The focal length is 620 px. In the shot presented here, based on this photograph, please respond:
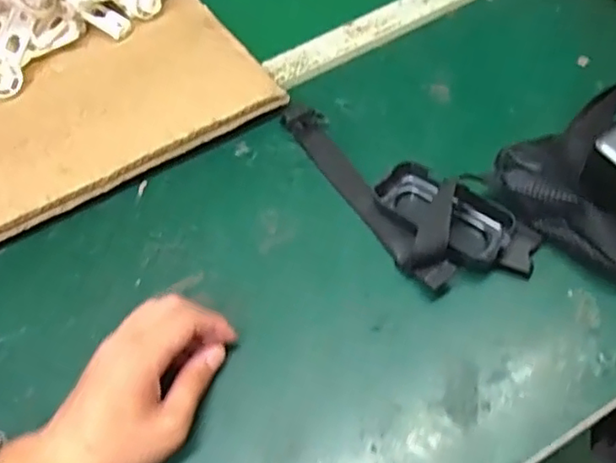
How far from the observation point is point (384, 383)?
44.1 cm

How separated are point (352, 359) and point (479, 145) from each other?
23.7 centimetres

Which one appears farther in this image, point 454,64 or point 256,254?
point 454,64

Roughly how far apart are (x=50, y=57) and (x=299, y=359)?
44.6 centimetres

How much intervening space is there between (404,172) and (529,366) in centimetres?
18.2

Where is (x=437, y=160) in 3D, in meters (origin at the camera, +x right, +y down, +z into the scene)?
(0.116, -0.063, 0.556)

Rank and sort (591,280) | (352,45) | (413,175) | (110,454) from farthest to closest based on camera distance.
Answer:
(352,45) > (413,175) > (591,280) > (110,454)

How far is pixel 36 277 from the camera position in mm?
509

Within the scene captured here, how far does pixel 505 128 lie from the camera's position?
569 mm

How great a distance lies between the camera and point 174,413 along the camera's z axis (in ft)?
1.332

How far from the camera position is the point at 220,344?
44.8 cm

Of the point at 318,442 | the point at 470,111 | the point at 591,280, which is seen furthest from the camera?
the point at 470,111

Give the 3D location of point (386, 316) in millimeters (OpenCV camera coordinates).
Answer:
(60, 64, 468)

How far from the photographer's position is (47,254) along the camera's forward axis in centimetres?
52.3

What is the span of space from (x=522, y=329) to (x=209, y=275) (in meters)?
0.245

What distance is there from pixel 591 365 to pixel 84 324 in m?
0.377

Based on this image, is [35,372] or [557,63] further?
[557,63]

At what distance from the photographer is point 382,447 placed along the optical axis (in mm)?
416

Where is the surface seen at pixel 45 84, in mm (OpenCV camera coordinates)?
(-277, -154, 652)

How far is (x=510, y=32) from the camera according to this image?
24.88 inches

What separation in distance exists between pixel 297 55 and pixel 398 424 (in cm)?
38.8

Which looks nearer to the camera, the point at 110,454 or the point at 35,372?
the point at 110,454

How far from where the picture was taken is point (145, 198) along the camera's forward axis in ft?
1.801
